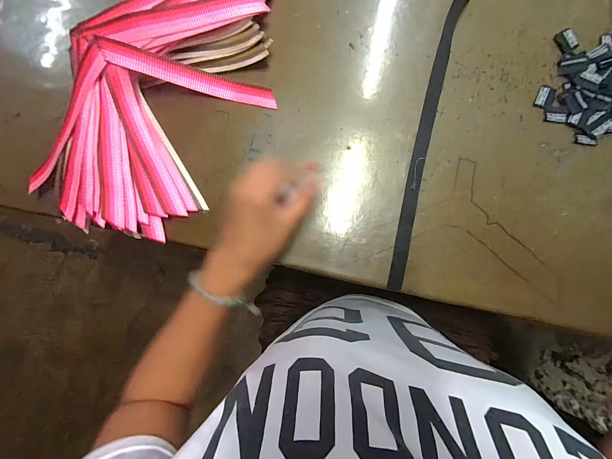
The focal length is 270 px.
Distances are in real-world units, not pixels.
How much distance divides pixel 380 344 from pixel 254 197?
0.166 metres

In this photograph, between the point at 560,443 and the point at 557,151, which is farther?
the point at 557,151

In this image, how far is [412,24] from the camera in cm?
32.7

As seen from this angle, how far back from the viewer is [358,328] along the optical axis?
246 mm

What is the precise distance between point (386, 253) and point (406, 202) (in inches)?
2.55

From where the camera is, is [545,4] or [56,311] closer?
[545,4]

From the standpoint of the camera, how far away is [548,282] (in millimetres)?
299

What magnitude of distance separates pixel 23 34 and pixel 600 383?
3.692 ft

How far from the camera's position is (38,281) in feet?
1.226

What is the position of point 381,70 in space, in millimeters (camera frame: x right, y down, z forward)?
(93, -197, 330)

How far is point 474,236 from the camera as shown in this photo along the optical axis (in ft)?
1.013

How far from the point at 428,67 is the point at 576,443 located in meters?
0.364

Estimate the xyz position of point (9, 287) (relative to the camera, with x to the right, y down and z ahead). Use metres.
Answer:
(-0.366, 0.072, 0.329)

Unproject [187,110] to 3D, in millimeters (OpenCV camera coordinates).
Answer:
(-155, -155, 348)

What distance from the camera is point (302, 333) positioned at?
22.0cm

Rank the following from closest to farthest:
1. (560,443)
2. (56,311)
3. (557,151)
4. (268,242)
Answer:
(560,443), (268,242), (557,151), (56,311)

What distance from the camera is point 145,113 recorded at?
339 millimetres

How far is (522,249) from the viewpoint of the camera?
11.96 inches

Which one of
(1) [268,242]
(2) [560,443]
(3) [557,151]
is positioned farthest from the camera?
(3) [557,151]

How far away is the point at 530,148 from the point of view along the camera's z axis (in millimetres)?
308

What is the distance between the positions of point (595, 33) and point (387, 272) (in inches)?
14.29

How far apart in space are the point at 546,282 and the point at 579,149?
0.515 ft

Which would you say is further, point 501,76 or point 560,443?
point 501,76
